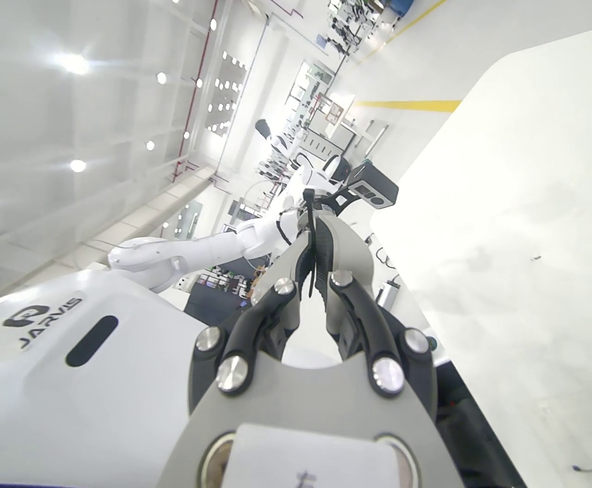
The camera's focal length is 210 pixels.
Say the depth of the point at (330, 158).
128.2 in
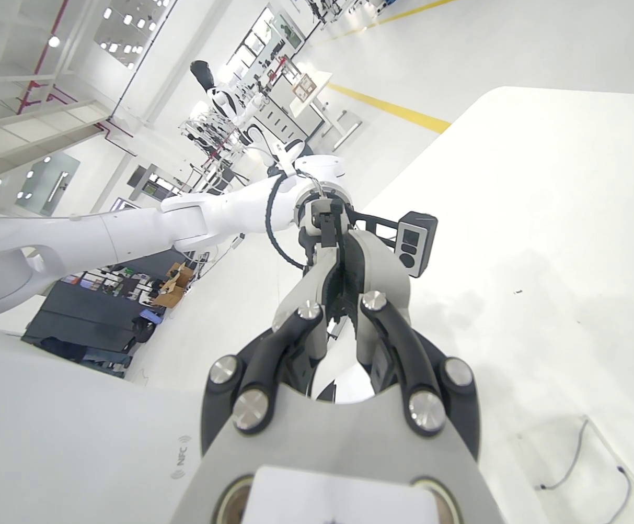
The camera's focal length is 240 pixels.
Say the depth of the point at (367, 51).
136.6 in
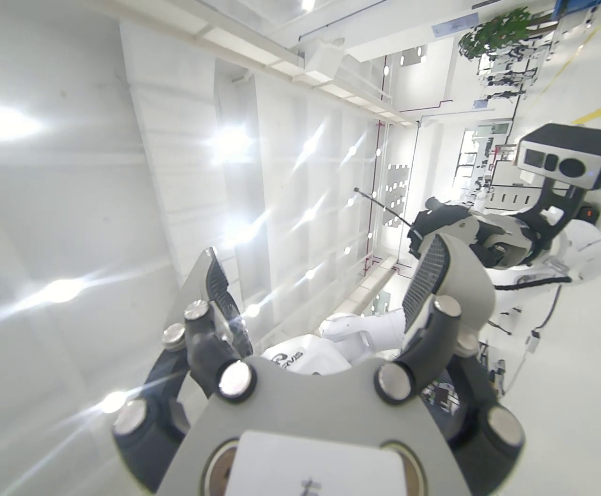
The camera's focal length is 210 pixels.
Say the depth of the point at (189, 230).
175.2 in
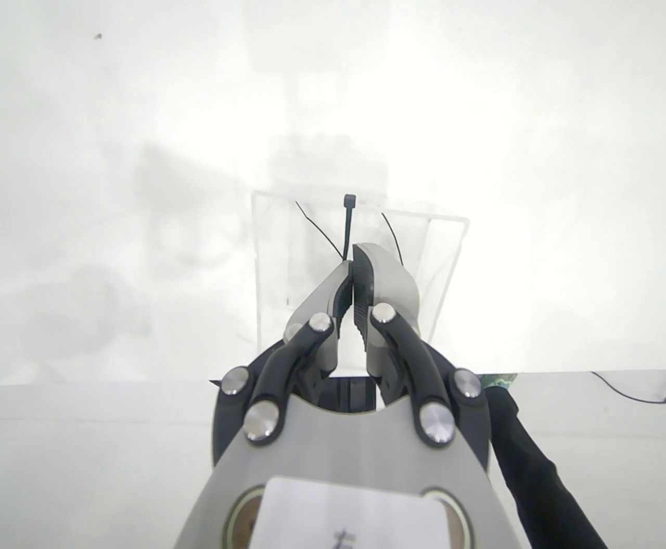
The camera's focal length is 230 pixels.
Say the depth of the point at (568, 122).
4.8 in
